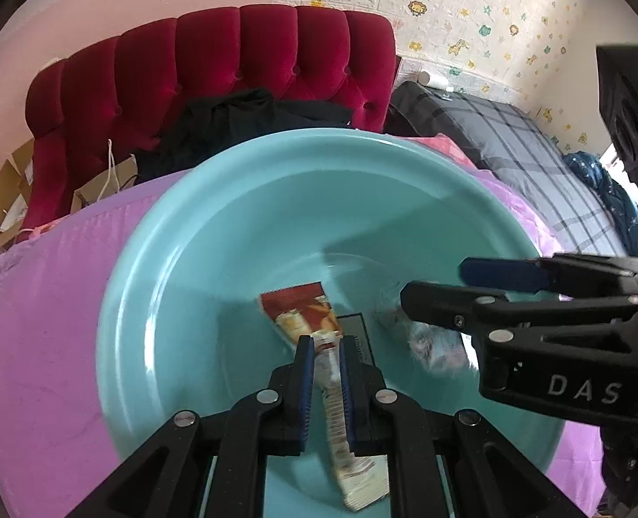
| lens-to-tea sachet at (x=302, y=311) distance | 17.7 centimeters |
| which nearer the teal basin at (x=240, y=199) or the spot at (x=227, y=429) | the spot at (x=227, y=429) |
| distance between the spot at (x=413, y=100) and the tea sachet at (x=302, y=311) | 111.6 centimeters |
| Distance (the teal basin at (x=240, y=199), the spot at (x=394, y=276)) | 14.0 centimeters |
| viewer distance to the spot at (x=204, y=185) | 14.3 centimeters |
